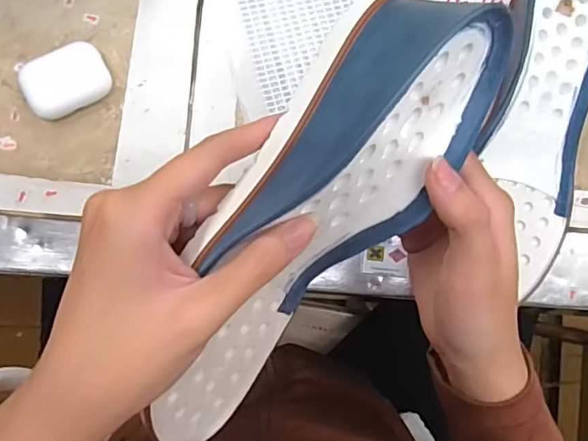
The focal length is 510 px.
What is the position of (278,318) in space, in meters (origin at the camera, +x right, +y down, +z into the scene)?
(-0.009, 0.056, 0.310)

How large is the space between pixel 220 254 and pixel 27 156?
9.01 inches

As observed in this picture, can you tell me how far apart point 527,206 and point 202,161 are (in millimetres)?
277

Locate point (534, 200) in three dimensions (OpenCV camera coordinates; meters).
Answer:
(0.184, -0.017, 0.388)

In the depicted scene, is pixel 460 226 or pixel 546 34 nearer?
pixel 460 226

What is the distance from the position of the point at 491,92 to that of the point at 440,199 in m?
0.055

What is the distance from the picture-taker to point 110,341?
8.00 inches

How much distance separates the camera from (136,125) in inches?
14.94

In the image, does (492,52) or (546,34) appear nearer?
(492,52)

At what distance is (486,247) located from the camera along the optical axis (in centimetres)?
23.5

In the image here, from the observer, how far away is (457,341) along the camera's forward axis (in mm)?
264

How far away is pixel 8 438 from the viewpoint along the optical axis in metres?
0.219

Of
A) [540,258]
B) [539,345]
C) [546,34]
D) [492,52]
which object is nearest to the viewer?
[492,52]

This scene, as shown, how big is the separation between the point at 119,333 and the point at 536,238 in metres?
0.312

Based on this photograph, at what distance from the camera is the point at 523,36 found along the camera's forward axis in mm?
338

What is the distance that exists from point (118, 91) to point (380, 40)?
0.241 meters

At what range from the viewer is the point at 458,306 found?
0.808 feet

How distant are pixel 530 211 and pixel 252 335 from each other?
0.762 ft

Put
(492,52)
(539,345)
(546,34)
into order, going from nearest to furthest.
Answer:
(492,52) < (546,34) < (539,345)

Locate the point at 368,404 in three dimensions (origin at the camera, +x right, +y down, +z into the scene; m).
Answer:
(0.062, 0.147, 0.433)

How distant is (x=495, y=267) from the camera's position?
9.56 inches

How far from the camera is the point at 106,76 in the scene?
0.367 m
